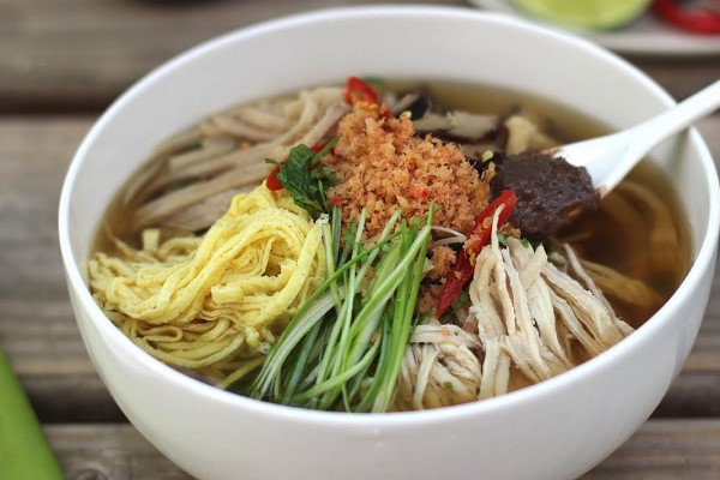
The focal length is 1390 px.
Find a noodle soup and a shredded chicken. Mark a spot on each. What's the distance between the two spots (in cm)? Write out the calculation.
Noodle soup: pixel (377, 252), depth ≈ 36.3 cm
Shredded chicken: pixel (514, 327), depth ≈ 35.4 cm
Offset across the image ≈ 4.0 cm
Depth offset = 36.3 − 35.4 = 0.9 cm
Total distance = √(offset across the image² + depth offset²) = √(4.0² + 0.9²) = 4.1 cm
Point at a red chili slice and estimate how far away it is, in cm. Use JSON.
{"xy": [474, 249], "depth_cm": 36.6}
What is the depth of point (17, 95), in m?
0.517
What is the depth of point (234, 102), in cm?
46.3
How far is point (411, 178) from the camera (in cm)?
37.6
